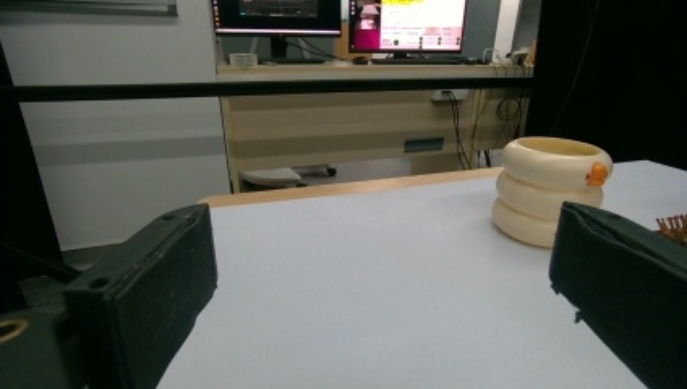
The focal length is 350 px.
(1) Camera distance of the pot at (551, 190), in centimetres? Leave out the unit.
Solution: 33.8
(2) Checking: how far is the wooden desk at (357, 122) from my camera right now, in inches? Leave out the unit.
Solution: 61.1
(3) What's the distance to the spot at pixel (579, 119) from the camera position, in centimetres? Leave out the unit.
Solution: 141.9
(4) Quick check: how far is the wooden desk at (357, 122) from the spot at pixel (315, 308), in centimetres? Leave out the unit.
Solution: 134.3
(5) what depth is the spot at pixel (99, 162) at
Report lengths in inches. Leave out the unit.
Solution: 50.7
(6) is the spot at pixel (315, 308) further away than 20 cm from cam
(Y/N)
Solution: Y
